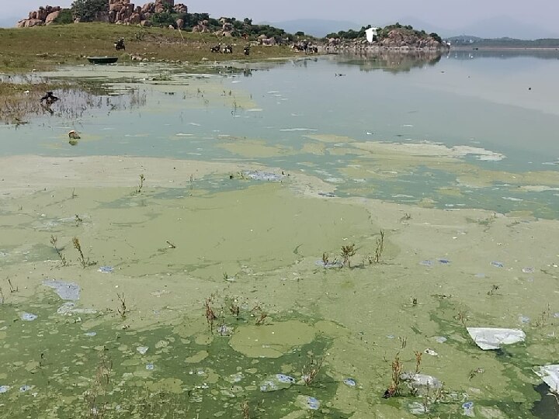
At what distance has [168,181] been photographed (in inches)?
325

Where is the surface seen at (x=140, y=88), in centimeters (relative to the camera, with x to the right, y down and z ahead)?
(-551, -478, 2014)

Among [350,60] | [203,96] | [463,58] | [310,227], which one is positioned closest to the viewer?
[310,227]

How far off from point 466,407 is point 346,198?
4469 mm

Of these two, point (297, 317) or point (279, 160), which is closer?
point (297, 317)

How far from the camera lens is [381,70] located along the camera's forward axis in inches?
1480

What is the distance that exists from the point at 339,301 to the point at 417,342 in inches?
35.0

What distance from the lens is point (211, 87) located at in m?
21.5

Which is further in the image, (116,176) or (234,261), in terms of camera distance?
(116,176)

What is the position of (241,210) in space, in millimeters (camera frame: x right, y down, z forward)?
(-536, 16, 7102)

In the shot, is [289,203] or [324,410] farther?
[289,203]

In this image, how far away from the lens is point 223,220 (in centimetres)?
675

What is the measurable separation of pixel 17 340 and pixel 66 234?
221 cm

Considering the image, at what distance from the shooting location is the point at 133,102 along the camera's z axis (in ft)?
53.4

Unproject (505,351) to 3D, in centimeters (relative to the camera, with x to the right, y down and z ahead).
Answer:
(187, 117, 422)

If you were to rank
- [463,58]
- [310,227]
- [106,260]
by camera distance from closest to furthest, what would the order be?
[106,260] < [310,227] < [463,58]

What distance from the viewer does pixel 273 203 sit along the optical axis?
24.3 ft

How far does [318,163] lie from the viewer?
31.8 ft

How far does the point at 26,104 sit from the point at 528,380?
1552 centimetres

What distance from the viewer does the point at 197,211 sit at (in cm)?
703

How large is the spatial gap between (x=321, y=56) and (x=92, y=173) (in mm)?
58672

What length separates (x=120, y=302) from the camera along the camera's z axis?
4.79m

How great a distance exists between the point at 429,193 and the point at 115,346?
558cm
